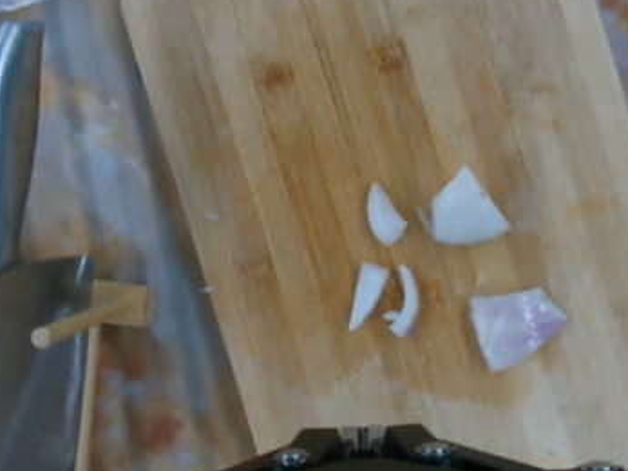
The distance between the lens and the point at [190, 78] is 44 cm.
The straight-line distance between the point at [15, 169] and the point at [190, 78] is 11 cm.
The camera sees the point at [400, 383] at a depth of 43 cm.
